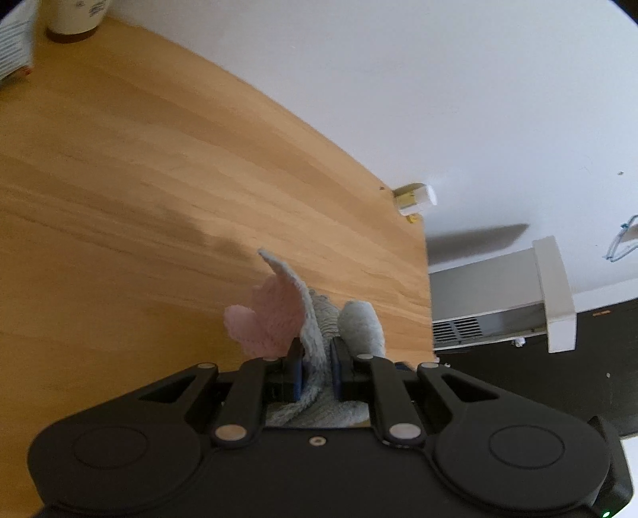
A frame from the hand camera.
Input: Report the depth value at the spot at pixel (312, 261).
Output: 324 millimetres
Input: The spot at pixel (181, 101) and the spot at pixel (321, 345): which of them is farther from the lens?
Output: the spot at pixel (181, 101)
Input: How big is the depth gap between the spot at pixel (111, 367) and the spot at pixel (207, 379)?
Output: 76 millimetres
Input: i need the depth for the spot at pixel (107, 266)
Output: 169 millimetres
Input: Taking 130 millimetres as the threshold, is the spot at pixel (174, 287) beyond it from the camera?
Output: yes
